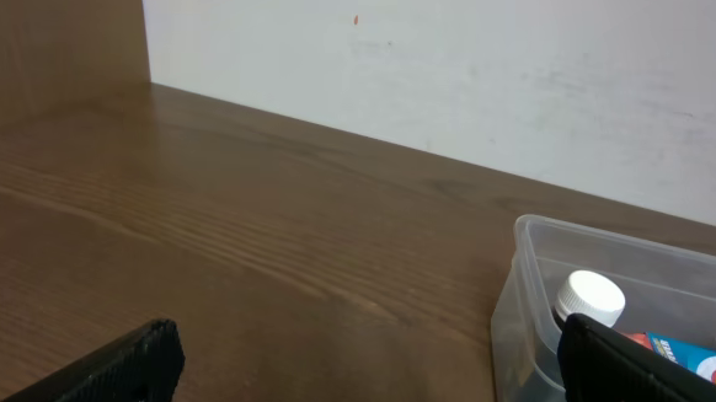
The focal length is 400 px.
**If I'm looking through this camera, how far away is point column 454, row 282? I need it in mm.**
373mm

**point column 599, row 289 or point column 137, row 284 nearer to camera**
Point column 599, row 289

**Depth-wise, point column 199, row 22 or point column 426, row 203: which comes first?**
Point column 426, row 203

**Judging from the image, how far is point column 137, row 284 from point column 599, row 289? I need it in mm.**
320mm

